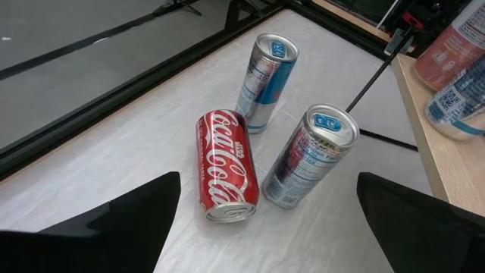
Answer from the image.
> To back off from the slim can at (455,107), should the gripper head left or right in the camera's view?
left
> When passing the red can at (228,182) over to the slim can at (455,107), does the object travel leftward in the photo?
no
